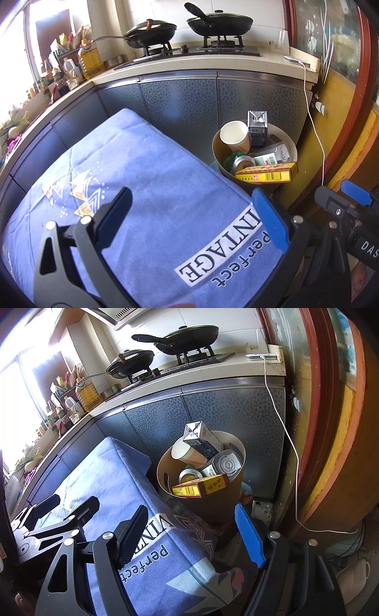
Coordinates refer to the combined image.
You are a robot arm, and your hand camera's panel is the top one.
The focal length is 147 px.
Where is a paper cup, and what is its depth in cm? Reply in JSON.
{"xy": [235, 134], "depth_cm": 35.7}
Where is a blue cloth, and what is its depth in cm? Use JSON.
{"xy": [147, 179], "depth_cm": 24.2}
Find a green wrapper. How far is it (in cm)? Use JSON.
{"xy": [231, 158], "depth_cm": 36.3}
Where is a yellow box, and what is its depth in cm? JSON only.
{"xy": [267, 175], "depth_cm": 23.2}
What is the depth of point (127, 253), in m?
0.165
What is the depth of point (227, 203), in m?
0.202
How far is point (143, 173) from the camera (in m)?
0.250
